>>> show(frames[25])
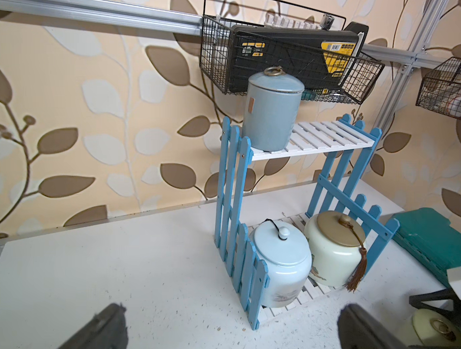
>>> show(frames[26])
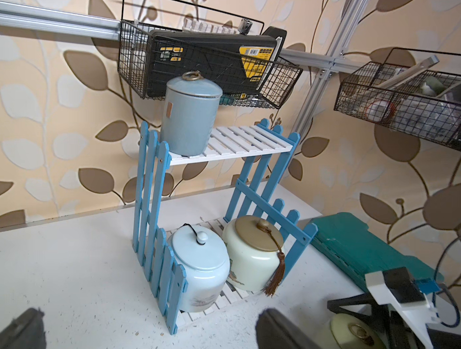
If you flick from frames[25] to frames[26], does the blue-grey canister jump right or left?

Left

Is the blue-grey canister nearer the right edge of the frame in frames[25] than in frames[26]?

Yes

